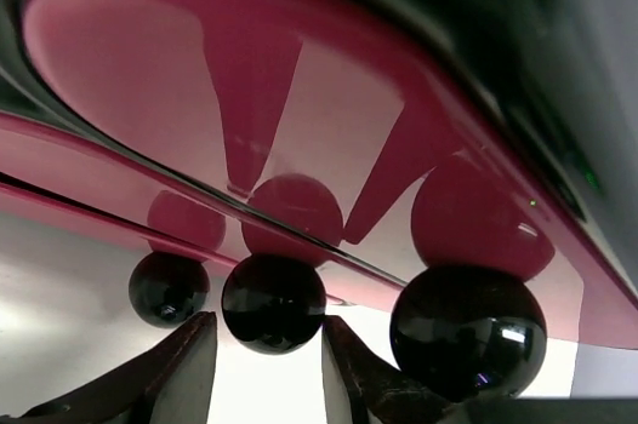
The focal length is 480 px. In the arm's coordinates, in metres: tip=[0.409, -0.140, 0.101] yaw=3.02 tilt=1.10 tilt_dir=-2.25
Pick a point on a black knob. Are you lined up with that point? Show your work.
Black knob: at (467, 324)
Going straight down, the gripper lands at: (267, 324)
Error right in the image: about -0.004 m
Error up in the image: about 0.007 m
Image right, in the arm's axes = (cos(yaw), sin(yaw)) = (cos(3.02), sin(3.02)) = (-0.993, 0.121)
Image up, in the arm's axes = (-sin(yaw), cos(yaw)) = (-0.121, -0.993)
Move = error right * image right + error up * image up = -0.004 * (-0.993, 0.121) + 0.007 * (-0.121, -0.993) = (0.003, -0.007) m
New position = tip + move = (0.409, -0.140) + (0.003, -0.007) = (0.412, -0.147) m
Length of the move = sqrt(0.003^2 + (-0.007)^2) = 0.008 m
Lined up (within 0.02 m)? 0.008 < 0.02, so yes
